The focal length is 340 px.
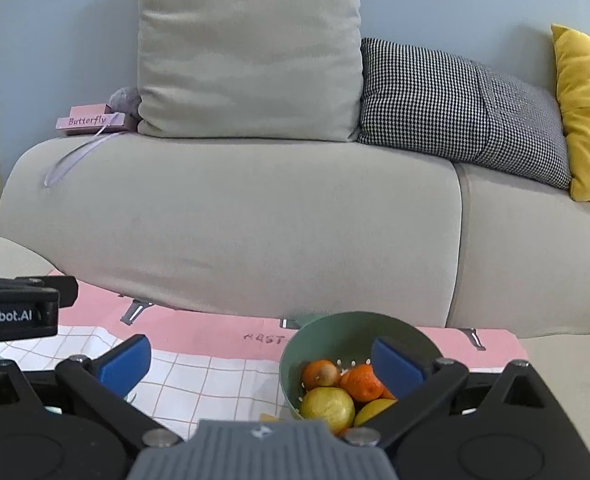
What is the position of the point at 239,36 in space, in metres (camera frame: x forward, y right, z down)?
(0.515, -0.088, -0.352)

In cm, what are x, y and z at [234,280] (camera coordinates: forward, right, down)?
(54.7, -9.7, 6.5)

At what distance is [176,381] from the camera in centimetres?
38.8

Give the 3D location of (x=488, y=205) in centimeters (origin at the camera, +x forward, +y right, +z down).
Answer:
(54.0, 34.3, -6.4)

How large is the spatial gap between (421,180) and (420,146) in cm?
6.8

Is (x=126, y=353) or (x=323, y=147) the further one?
(x=323, y=147)

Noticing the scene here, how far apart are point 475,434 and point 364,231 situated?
494 millimetres

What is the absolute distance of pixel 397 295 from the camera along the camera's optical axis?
1.786 ft

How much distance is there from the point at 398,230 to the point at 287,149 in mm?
224

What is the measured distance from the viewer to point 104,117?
1.974 feet

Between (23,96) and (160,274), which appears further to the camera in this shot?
(23,96)

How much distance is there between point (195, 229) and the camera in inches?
21.34

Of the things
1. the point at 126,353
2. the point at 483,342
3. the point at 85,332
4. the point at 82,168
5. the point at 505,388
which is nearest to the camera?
the point at 505,388

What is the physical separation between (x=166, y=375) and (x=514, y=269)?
1.951 ft

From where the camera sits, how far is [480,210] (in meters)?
0.540

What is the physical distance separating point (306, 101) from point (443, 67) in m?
0.274

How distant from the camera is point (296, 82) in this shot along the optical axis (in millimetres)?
542

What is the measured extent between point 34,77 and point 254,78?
0.673 meters

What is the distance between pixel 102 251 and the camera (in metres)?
0.551

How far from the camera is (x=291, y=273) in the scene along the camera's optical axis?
1.782 feet

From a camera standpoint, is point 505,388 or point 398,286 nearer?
point 505,388

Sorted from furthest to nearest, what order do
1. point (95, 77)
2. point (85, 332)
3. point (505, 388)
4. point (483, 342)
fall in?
point (95, 77) > point (483, 342) > point (85, 332) > point (505, 388)

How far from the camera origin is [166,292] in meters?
0.554
